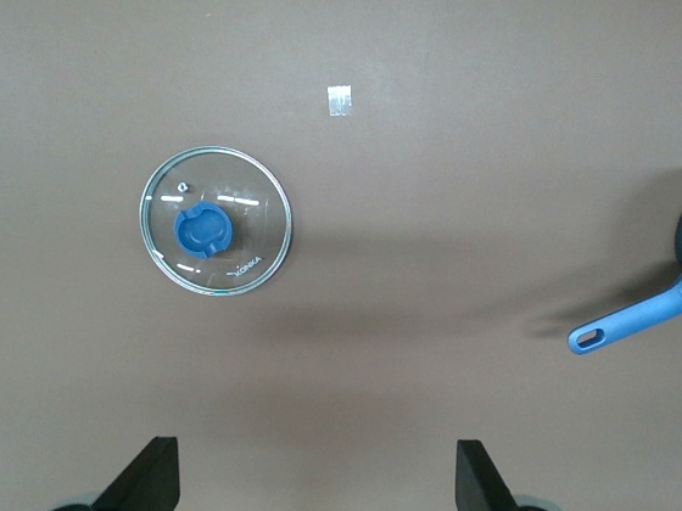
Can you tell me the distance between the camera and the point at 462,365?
57.9 cm

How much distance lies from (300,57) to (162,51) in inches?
5.77

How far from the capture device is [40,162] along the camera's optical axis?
21.07 inches

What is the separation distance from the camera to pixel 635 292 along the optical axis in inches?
21.88

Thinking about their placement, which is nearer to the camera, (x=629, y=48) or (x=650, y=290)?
(x=629, y=48)

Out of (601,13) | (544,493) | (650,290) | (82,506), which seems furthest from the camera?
(544,493)

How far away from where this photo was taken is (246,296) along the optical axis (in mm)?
565

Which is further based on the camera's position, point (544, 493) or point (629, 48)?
point (544, 493)

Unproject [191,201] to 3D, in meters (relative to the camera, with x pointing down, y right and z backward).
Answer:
(-0.061, -0.169, -0.539)

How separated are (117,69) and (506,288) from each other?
0.500 metres

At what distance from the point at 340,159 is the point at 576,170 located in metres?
0.266

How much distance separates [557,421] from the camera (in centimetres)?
59.2

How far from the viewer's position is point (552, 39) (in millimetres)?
499

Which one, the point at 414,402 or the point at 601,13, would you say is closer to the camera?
the point at 601,13

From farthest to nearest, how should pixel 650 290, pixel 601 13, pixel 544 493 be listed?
pixel 544 493
pixel 650 290
pixel 601 13

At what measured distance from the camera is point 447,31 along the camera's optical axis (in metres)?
0.499

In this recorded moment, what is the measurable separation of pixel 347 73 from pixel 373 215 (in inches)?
6.14

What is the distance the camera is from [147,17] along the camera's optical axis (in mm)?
502

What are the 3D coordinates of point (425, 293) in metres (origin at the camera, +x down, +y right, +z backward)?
(0.046, 0.101, -0.560)

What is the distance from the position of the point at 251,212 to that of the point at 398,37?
24.6 centimetres

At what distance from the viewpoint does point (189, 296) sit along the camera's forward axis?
0.566 m

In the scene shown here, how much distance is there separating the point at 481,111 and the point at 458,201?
0.328ft

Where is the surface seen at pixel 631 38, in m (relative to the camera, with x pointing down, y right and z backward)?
(-0.230, 0.308, -0.497)
